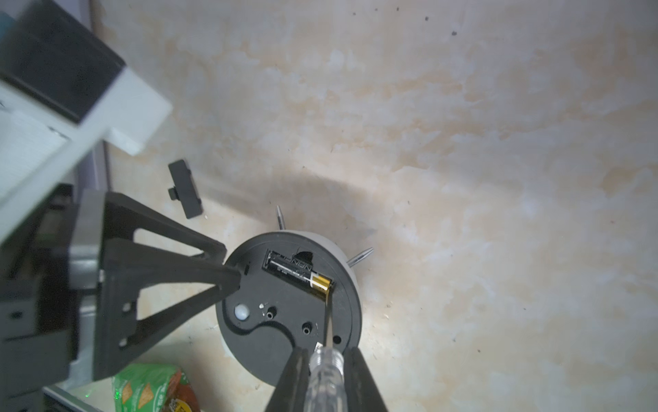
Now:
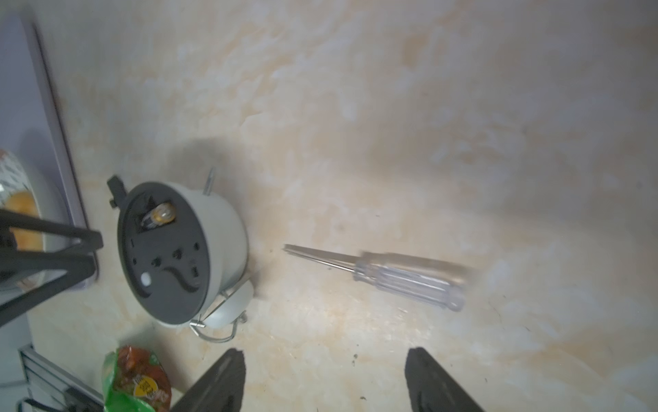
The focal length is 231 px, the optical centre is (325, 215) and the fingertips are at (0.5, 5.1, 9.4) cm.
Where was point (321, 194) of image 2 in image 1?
[471, 271]
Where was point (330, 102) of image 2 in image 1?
[513, 191]
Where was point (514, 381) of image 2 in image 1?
out of view
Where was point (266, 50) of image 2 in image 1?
[454, 109]
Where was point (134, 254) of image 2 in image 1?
[242, 281]
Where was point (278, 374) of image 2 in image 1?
out of view
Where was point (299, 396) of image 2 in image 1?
out of view
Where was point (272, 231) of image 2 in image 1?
[397, 288]
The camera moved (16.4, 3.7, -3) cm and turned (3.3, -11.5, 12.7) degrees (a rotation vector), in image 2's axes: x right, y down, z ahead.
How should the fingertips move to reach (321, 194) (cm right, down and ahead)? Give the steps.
In image 1: (471, 271)
Lens distortion: small
With the camera's turn undone = (471, 271) rotated by (-3.3, 11.5, -12.7) degrees = (562, 251)
Shift in x = 562 - 321 = 241 px
Pixels from centre = 562 - 325 = 237 px
Depth = (focal length * move right - pixels from centre * move ahead) / shift = (231 * 16.4 - 237 * (-3)) / 241 = (3788.4 - (-711)) / 241 = 4499.4 / 241 = 18.7 cm
Right of the camera = (x - centre x) * depth / focal length = (321 - 325) * 18.7 / 231 = -0.3 cm
Down from the camera = (y - centre y) * depth / focal length = (194 - 215) * 18.7 / 231 = -1.7 cm
Offset = (right, down, depth) - fingertips = (-0.3, -1.7, 18.7) - (0.5, 5.1, 9.4) = (-0.8, -6.8, 9.3) cm
Between the fingers? no
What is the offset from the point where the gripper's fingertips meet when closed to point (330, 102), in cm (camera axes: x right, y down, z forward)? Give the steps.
In image 1: (513, 191)
Lens distortion: small
With the camera's turn undone = (513, 191) rotated by (-3.3, 11.5, -12.7) degrees = (592, 146)
Shift in x = 592 - 330 = 262 px
Pixels from centre = 592 - 325 = 267 px
Depth = (focal length * move right - pixels from centre * move ahead) / shift = (231 * 16.4 - 267 * (-3)) / 262 = (3788.4 - (-801)) / 262 = 4589.4 / 262 = 17.5 cm
Right of the camera ≈ 0.3 cm
Down from the camera ≈ -8.1 cm
Offset = (right, down, depth) - fingertips = (0.3, -8.1, 17.5) - (0.5, 5.1, 9.4) = (-0.2, -13.2, 8.1) cm
Between the fingers? no
